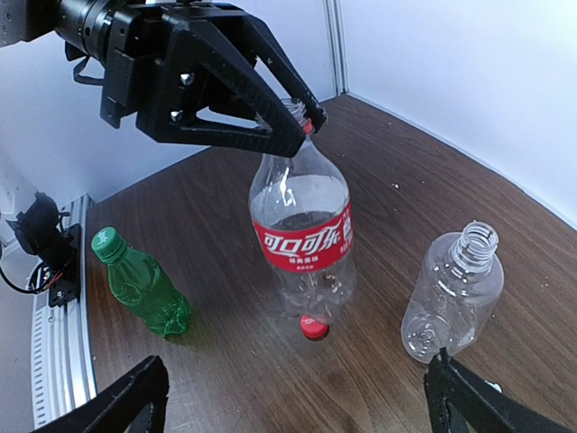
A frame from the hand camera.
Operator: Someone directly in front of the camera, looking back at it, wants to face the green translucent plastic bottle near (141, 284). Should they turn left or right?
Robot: Right
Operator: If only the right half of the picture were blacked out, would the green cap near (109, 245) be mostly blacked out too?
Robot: No
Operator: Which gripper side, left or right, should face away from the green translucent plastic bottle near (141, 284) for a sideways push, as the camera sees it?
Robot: Right
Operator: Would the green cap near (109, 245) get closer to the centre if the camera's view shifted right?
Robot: No
